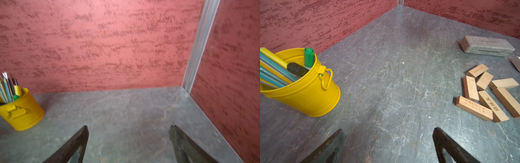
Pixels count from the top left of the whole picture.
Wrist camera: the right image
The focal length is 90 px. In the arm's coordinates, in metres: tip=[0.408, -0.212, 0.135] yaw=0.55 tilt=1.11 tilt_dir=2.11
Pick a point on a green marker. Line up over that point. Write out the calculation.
Green marker: at (309, 56)
Where the gripper would land: (388, 143)
Error right in the image ~ -0.139 m
Error up in the image ~ 0.111 m
Image right, in the arm's axes = (cos(yaw), sin(yaw)) = (cos(0.55), sin(0.55)) = (0.853, 0.523)
Image up, in the arm's axes = (-sin(yaw), cos(yaw)) = (-0.523, 0.853)
Move = error right * image right + error up * image up = -0.139 * (0.853, 0.523) + 0.111 * (-0.523, 0.853) = (-0.177, 0.022) m
Target = tip + move = (0.408, -0.212) + (-0.177, 0.022) = (0.231, -0.190) m
Length of the move = sqrt((-0.177)**2 + 0.022**2) = 0.178 m
Lined up before the move (within 0.02 m)? 0.178 >= 0.02, so no
